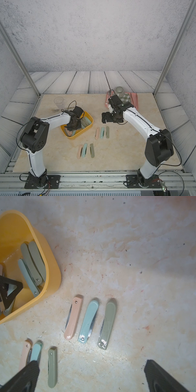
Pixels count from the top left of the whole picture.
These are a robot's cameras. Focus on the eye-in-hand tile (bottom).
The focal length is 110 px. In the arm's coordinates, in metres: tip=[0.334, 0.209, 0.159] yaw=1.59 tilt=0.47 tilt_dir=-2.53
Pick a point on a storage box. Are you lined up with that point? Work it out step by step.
Storage box: pixel (52, 270)
Going straight down, the gripper lands at: (111, 320)
Gap right in the picture ≈ -0.106 m
Gap up in the picture ≈ 0.090 m
Picture right, in the arm's axes = (cos(yaw), sin(yaw)) = (cos(1.59), sin(1.59)) = (-0.019, 1.000)
Picture up, in the arm's axes = (-sin(yaw), cos(yaw)) = (-1.000, -0.019)
Move = gap right × picture right + gap up × picture up = -0.106 × (-0.019, 1.000) + 0.090 × (-1.000, -0.019) = (-0.088, -0.108) m
Target = tip + move = (0.334, 0.209) + (-0.088, -0.108) = (0.246, 0.101) m
Length of the move = √((-0.088)² + (-0.108)²) = 0.139 m
Lined up (within 0.02 m)? 0.139 ≥ 0.02, so no
